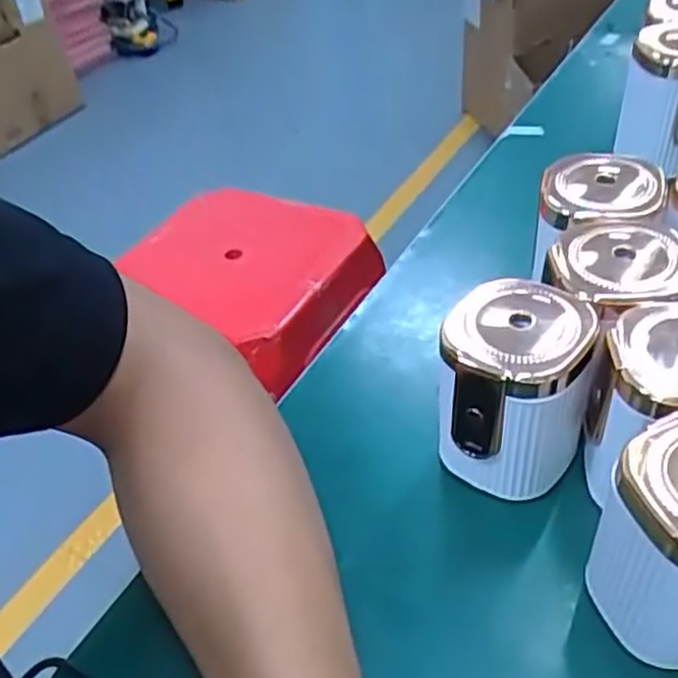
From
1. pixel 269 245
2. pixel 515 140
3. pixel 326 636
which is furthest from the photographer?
pixel 269 245

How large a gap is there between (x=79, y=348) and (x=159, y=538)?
75 mm

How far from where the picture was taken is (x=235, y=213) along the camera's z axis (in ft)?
3.495

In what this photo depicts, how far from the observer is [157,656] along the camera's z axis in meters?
0.257

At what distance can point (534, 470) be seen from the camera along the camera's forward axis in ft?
0.960

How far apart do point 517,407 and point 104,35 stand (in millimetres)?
2489

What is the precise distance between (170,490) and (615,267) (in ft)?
0.648

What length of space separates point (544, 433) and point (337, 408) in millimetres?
346

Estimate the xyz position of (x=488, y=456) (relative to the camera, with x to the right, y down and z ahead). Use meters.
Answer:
(0.060, 0.048, 0.291)

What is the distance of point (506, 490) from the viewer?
301 millimetres

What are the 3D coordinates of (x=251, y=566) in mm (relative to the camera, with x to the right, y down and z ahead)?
(-28, 73, 230)

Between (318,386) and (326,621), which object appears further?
(318,386)

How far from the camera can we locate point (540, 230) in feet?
1.161

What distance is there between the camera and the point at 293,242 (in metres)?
1.012

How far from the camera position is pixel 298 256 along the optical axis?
3.284ft

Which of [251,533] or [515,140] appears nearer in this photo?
[251,533]

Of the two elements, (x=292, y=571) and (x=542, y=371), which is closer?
(x=292, y=571)

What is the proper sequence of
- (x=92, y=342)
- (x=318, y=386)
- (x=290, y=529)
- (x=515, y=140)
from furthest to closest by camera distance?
1. (x=318, y=386)
2. (x=515, y=140)
3. (x=92, y=342)
4. (x=290, y=529)

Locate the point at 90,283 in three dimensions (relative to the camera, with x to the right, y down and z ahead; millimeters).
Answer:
(-96, -20, 290)

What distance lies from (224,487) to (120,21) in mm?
2517

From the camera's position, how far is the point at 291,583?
229 mm

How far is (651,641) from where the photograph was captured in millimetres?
248

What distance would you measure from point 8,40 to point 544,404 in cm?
221.0
